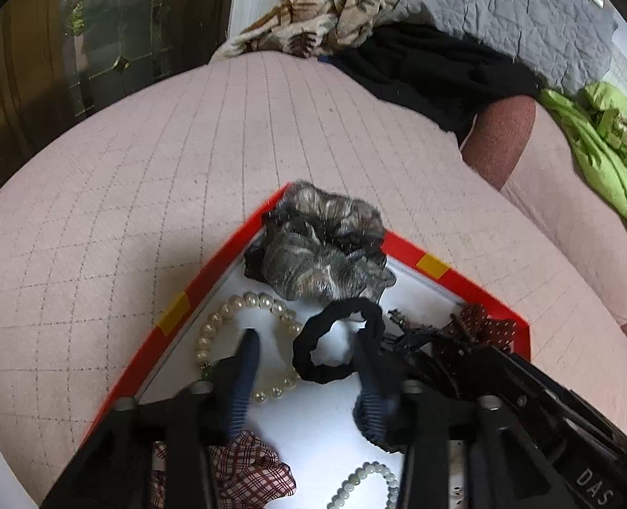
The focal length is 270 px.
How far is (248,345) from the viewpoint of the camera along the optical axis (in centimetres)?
10.1

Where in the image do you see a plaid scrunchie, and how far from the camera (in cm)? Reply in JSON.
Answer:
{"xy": [249, 476], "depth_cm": 8.7}

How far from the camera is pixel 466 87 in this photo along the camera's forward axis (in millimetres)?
393

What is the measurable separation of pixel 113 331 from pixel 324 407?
0.473 ft

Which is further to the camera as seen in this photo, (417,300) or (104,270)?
(417,300)

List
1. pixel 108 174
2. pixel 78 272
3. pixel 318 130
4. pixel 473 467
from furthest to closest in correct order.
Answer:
pixel 318 130 → pixel 108 174 → pixel 78 272 → pixel 473 467

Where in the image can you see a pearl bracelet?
[223, 315]

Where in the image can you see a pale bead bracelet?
[362,502]

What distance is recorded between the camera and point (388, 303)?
19.5cm

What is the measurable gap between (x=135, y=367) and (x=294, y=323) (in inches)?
3.96

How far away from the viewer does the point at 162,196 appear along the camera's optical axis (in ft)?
0.689

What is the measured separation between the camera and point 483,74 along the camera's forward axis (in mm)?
362

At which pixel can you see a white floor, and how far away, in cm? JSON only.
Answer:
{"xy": [307, 429], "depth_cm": 12.9}

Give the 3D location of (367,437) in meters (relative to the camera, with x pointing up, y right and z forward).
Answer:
(-0.109, 0.033, 0.131)

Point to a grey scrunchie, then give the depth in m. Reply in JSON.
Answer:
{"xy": [323, 246], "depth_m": 0.150}

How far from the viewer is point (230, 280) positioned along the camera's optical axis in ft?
0.567

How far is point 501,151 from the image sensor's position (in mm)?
398

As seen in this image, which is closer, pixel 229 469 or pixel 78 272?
pixel 229 469

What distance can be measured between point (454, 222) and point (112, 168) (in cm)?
40.0

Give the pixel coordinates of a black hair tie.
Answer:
(310, 372)

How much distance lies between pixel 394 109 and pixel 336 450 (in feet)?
1.655

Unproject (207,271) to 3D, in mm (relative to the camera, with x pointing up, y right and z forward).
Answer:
(-10, -63, 151)

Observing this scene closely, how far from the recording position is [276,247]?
130mm
